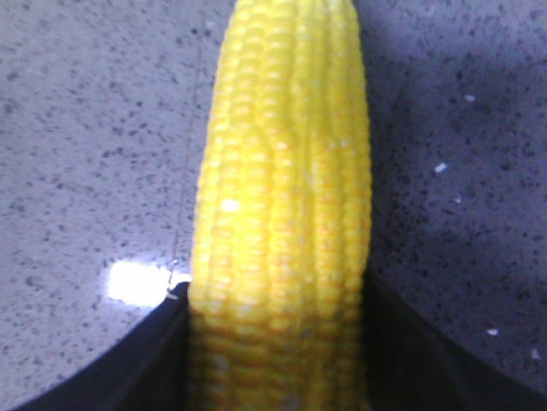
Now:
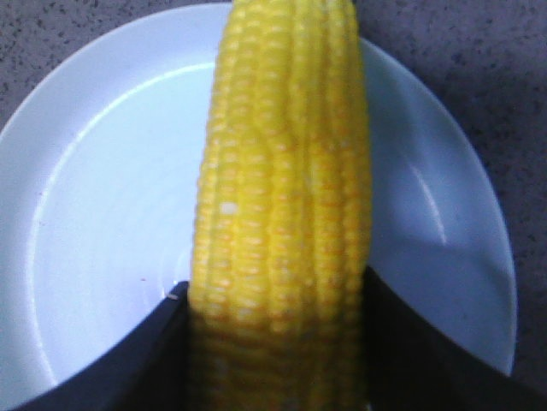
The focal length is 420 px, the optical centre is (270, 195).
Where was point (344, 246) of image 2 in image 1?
moved
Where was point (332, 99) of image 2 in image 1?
moved
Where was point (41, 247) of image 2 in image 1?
out of view
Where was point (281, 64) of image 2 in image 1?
moved
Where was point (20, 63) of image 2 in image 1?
out of view
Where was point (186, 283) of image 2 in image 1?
on the gripper
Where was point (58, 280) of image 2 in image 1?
out of view
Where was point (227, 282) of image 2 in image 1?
moved
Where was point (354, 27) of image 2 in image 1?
moved
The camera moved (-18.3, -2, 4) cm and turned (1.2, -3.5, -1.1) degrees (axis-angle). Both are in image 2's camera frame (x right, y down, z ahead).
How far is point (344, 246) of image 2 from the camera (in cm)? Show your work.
In image 1: it moved, so can't triangulate
Depth by eye ≈ 9.8 cm
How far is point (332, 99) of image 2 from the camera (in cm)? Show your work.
In image 1: it moved, so can't triangulate
Depth by eye ≈ 10.2 cm
